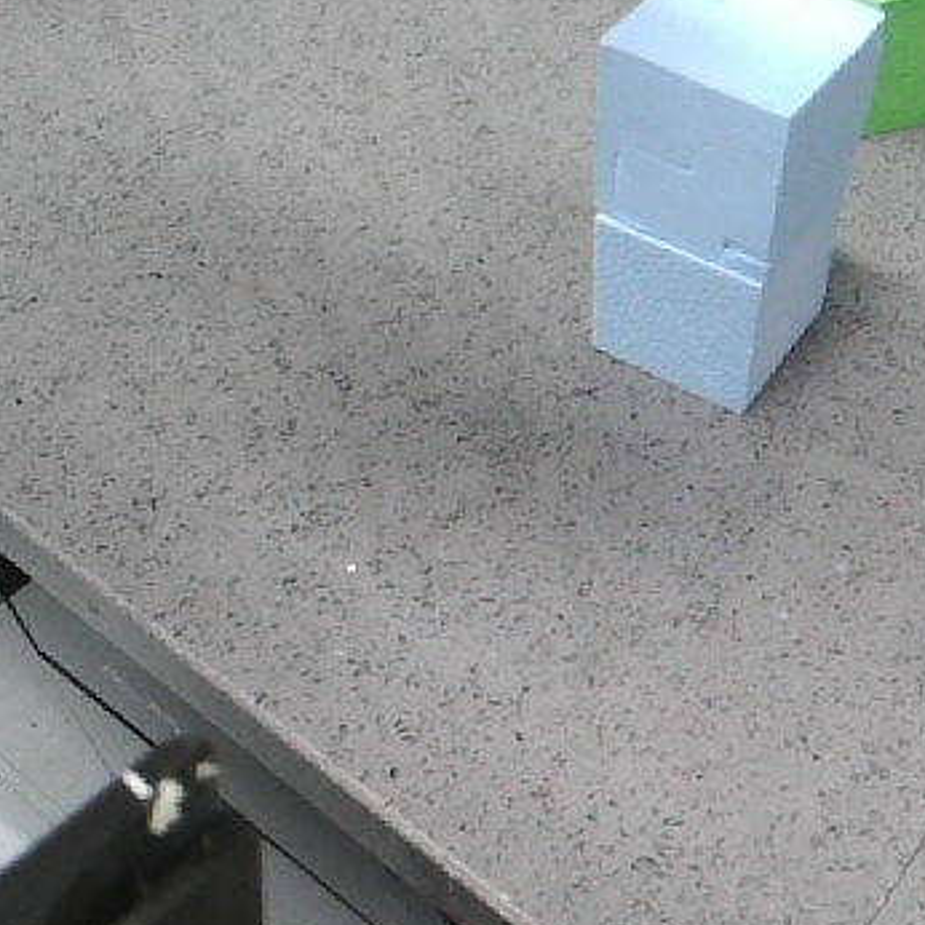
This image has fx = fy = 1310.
Right or left: which way to slide the gripper toward the top block at (739, 76)? Right.
